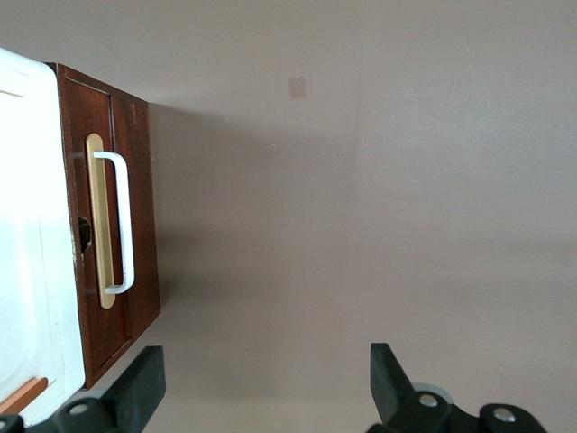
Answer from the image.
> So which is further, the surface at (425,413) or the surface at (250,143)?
the surface at (250,143)
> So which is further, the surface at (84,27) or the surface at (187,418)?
the surface at (187,418)
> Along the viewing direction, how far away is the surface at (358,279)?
approx. 572 mm
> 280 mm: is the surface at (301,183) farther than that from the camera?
yep
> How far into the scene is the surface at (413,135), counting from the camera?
approx. 531 mm
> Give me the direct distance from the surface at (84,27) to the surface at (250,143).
approx. 294 mm
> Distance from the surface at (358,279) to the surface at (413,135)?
approx. 241 mm
